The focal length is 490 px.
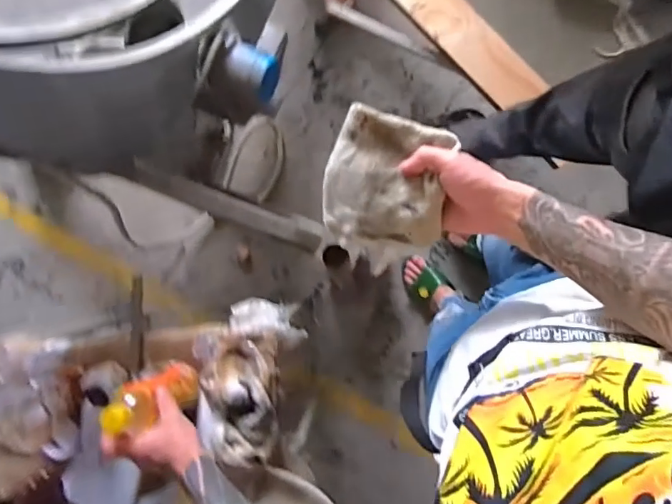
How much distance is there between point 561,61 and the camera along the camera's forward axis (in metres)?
1.381

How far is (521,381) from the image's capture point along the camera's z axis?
16.82 inches

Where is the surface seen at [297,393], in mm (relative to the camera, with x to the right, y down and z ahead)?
(-97, 355, 1274)

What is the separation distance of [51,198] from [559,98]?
4.424ft

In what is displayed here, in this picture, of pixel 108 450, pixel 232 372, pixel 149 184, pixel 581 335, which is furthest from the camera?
pixel 149 184

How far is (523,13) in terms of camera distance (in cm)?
136.6

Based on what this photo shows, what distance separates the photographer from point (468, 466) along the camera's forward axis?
1.219ft

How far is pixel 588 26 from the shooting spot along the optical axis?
1305mm

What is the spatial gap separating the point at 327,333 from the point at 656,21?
3.934 feet

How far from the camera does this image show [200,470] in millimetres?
589

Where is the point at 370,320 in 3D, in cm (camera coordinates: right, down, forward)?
(9.7, 18.8, 138.0)

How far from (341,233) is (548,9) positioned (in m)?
1.187

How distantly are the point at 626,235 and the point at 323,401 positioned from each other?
1.091 metres

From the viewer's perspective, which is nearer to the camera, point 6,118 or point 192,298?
point 6,118

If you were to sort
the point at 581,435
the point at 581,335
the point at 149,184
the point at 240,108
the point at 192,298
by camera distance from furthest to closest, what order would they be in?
the point at 192,298, the point at 240,108, the point at 149,184, the point at 581,335, the point at 581,435

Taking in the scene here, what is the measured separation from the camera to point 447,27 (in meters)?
1.134

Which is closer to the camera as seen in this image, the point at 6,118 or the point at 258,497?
the point at 6,118

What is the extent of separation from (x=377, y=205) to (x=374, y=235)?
3.2 centimetres

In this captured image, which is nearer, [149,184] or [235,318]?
[235,318]

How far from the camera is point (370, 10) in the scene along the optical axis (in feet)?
4.397

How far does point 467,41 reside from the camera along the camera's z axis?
1.138 m

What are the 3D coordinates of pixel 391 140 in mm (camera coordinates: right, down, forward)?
(57, -115, 502)

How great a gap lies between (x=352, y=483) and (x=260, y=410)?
2.426 ft
